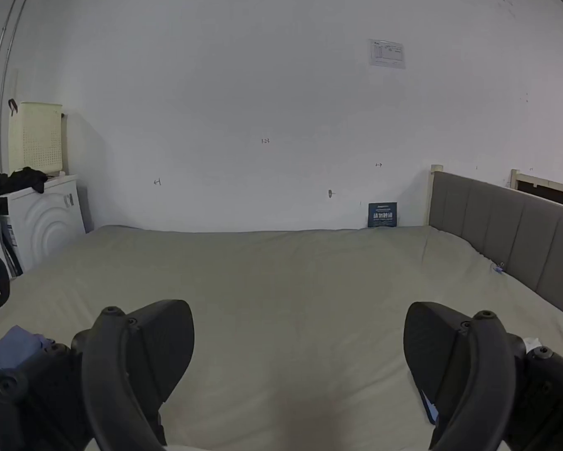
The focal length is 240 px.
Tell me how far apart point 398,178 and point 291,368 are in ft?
3.65

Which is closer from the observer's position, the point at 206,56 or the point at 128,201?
the point at 206,56

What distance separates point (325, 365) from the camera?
444 millimetres

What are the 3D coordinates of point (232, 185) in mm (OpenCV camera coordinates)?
(-260, -206, 1214)

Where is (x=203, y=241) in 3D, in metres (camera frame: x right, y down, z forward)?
(-0.369, 0.081, 1.089)

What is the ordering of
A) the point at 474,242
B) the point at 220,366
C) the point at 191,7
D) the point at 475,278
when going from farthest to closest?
the point at 191,7 → the point at 474,242 → the point at 475,278 → the point at 220,366

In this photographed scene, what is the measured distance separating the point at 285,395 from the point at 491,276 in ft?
2.35

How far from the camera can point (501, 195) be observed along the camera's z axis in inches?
23.73

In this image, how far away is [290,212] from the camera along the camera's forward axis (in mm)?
1251

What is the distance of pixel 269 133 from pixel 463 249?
3.435 feet

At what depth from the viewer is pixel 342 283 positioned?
0.73 m

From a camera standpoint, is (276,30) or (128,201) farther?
(128,201)

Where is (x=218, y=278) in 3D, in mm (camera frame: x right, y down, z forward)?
(-218, 183, 787)

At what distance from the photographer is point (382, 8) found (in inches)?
33.45

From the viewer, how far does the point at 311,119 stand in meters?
1.10

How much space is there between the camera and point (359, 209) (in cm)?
123.7

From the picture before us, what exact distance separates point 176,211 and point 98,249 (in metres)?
0.49

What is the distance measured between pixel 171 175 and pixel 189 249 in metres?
0.47

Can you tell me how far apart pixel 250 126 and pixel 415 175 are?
3.111 ft

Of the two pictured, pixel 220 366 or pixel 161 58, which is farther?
pixel 161 58

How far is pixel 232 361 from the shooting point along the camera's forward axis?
0.46 meters

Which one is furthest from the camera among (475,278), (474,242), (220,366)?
(474,242)

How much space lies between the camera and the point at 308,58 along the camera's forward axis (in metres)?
0.99
